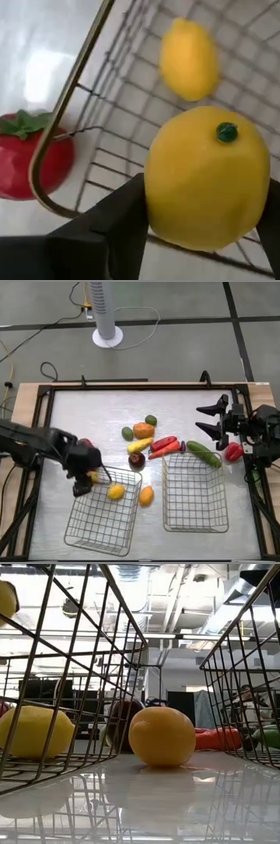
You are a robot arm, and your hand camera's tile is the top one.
<question>Could a parallel gripper set to 0.02 m close around the yellow lemon @ (189, 59)?
a) No
b) Yes</question>
<answer>a</answer>
<question>How wide is the yellow round fruit @ (206, 178), for grasping purposes?
a) 0.023 m
b) 0.041 m
c) 0.073 m
d) 0.130 m</question>
<answer>b</answer>
<question>If I drew a straight line from the yellow lemon @ (189, 59) to the red tomato @ (19, 154), how long would it be?
a) 0.139 m
b) 0.085 m
c) 0.031 m
d) 0.051 m</question>
<answer>a</answer>
<question>For this photo, is the yellow round fruit @ (206, 178) or the yellow lemon @ (189, 59) closer to the camera?
a) the yellow round fruit
b) the yellow lemon</question>
<answer>a</answer>
